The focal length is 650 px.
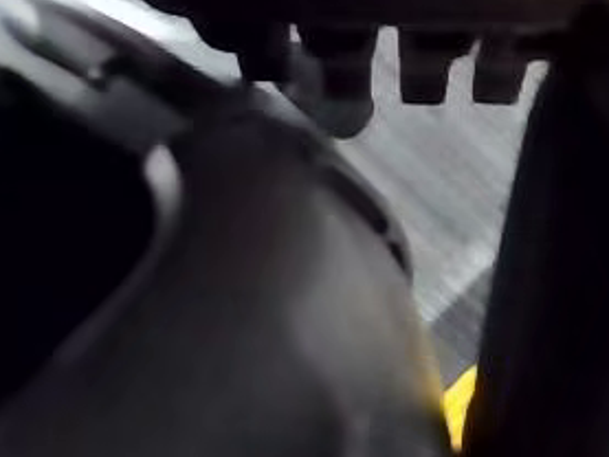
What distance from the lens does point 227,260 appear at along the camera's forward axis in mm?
69

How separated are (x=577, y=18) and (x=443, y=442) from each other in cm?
4.9

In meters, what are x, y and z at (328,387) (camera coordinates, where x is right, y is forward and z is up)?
(0.003, 0.065, -0.015)

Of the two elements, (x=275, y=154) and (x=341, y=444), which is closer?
(x=341, y=444)

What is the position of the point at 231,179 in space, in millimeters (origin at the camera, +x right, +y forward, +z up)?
(-8, 80, 6)

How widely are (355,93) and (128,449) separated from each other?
0.101m

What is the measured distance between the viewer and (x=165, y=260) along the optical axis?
0.066 meters

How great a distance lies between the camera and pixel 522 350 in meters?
0.066

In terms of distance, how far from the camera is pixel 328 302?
73 mm

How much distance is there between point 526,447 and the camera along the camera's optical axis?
0.214 ft

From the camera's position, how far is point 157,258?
66 mm

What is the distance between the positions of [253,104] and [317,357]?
48mm

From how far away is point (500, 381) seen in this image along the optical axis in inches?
2.79

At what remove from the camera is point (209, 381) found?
0.058m

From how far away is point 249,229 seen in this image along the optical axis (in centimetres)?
7.4

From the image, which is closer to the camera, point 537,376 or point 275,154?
point 537,376

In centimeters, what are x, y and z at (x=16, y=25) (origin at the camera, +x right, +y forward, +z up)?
(-4.3, 10.4, 3.1)

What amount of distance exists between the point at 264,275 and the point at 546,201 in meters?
0.029

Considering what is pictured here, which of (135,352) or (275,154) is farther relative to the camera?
(275,154)

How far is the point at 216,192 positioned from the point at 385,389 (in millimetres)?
28
